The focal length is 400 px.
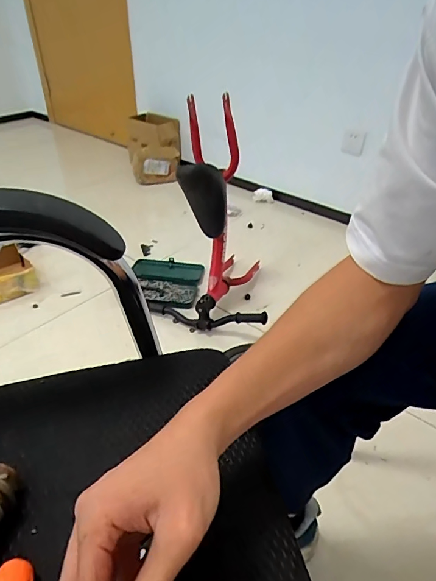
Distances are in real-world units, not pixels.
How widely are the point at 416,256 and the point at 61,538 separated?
14.17 inches

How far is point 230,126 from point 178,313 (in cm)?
54.6

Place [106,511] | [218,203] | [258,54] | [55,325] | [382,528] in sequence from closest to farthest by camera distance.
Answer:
[106,511] → [382,528] → [218,203] → [55,325] → [258,54]

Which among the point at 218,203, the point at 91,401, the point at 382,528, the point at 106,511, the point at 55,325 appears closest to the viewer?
the point at 106,511

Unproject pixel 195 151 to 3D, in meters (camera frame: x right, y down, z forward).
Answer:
(-0.065, -0.399, 1.146)

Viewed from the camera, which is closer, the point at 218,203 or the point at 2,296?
the point at 218,203

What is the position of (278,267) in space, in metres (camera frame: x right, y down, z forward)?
(0.216, -0.084, 1.427)

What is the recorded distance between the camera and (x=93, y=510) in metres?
0.220

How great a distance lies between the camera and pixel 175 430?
10.43 inches

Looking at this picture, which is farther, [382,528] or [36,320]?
[36,320]

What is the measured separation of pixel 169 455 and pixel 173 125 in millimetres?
1951

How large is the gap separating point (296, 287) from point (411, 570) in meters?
0.834

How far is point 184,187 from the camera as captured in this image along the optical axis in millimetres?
937

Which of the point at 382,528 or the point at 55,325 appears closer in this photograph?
the point at 382,528

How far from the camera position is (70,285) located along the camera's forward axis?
49.84 inches

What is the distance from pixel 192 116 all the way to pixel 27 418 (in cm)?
89.3

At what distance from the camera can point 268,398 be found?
11.65 inches

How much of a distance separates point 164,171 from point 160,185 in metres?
0.082

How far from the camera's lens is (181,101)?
201.7 cm

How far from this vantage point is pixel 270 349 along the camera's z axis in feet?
1.024

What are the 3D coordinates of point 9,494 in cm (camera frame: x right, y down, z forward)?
(-16.5, 16.1, 31.6)

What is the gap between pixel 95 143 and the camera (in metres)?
2.105

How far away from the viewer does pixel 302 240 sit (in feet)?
5.177
